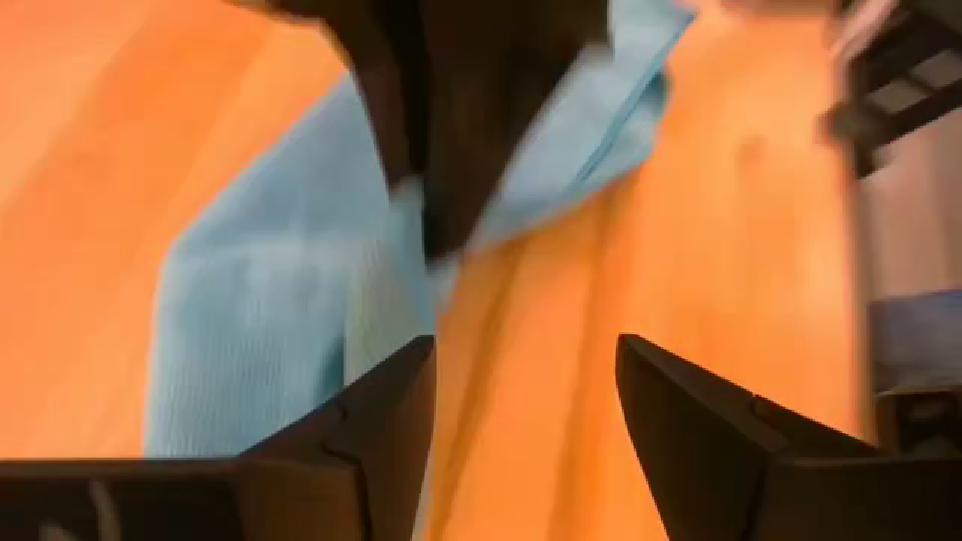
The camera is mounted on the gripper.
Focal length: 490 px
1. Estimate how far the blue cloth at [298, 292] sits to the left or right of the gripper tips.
Maybe 3.4 in left.
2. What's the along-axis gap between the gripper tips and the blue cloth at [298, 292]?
Around 3.3 in forward.
